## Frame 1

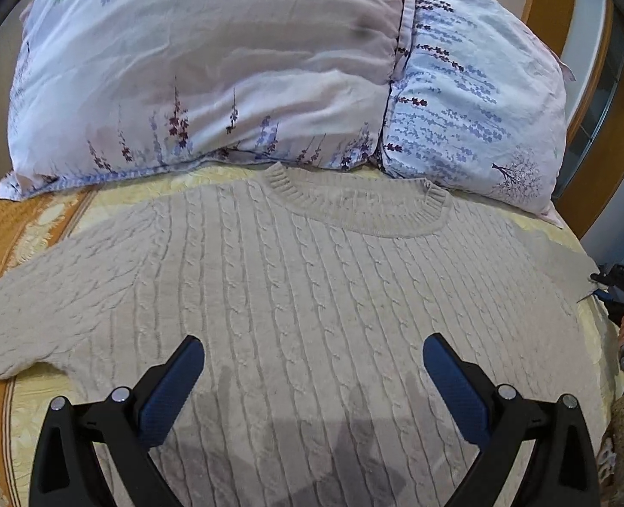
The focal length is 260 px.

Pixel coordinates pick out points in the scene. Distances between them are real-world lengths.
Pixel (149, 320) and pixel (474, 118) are 392 millimetres apart.
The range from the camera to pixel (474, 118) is 257 millimetres.
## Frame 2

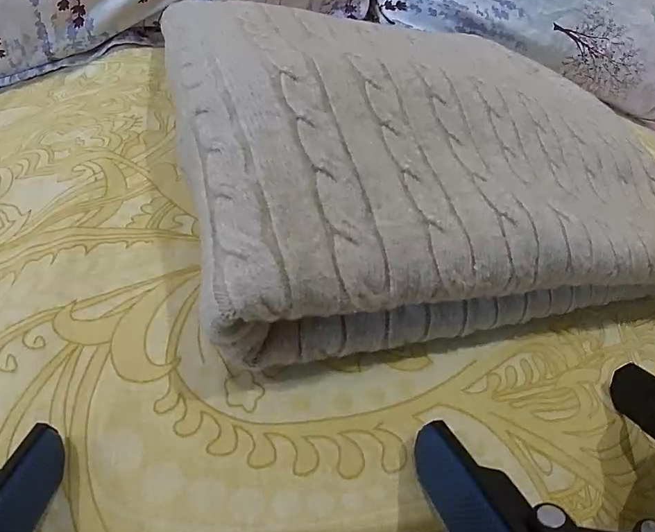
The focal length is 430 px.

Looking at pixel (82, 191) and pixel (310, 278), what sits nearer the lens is pixel (310, 278).
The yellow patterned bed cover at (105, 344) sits 118 millimetres from the camera.
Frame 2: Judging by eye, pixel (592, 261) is 129 millimetres from the camera.
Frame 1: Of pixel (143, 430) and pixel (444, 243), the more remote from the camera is pixel (444, 243).
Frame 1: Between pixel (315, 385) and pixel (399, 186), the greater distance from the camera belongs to pixel (399, 186).
